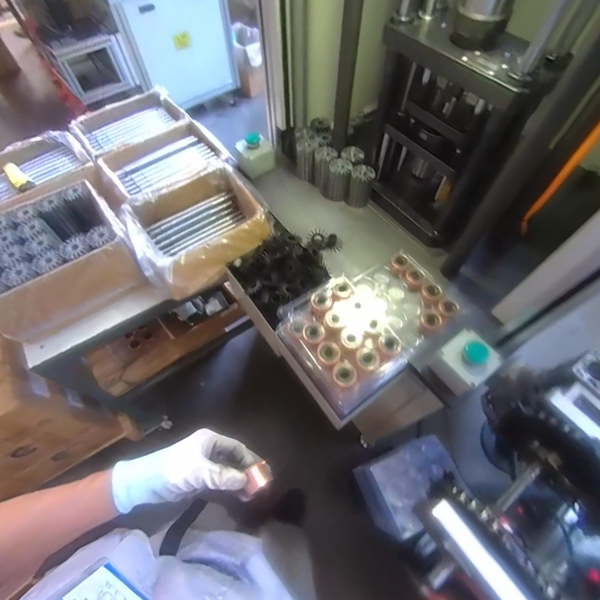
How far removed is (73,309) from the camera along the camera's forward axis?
0.70m

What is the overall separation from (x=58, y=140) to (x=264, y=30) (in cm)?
69.0

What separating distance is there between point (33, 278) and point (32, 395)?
0.41 metres

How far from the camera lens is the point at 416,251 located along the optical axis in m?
0.70

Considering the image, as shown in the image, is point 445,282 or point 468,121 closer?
point 468,121

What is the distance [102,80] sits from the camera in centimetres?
216.8

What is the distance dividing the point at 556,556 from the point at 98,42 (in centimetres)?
279.9

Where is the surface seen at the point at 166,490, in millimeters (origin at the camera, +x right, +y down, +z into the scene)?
(-154, 219, 369)

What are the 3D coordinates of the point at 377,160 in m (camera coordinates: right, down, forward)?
(0.177, -0.319, 0.731)

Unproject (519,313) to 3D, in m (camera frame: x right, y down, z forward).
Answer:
(0.335, 0.020, 0.489)

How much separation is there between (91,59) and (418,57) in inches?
91.08

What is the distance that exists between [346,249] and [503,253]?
13.68 inches

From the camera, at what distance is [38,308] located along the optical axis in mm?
654

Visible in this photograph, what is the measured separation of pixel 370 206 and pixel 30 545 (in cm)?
78.9

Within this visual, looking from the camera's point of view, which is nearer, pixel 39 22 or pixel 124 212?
pixel 124 212

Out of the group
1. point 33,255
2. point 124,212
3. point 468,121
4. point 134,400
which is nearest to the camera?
point 468,121

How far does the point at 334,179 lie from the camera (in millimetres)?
735

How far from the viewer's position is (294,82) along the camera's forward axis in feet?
2.38

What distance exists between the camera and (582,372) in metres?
0.54

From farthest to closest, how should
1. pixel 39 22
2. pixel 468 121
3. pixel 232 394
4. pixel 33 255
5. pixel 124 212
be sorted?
pixel 39 22, pixel 232 394, pixel 124 212, pixel 33 255, pixel 468 121

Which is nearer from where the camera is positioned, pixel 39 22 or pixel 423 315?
pixel 423 315

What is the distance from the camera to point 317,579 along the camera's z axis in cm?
122.6

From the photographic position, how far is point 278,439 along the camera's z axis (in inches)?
58.41
